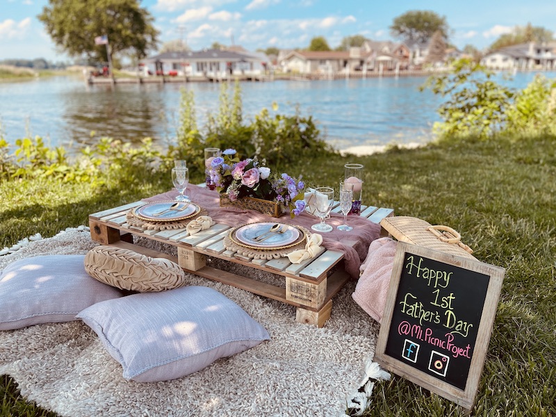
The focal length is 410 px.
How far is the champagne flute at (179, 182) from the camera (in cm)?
317.6
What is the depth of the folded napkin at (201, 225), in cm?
272.7
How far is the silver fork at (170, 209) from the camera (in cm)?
296.7
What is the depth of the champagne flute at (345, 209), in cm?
265.0
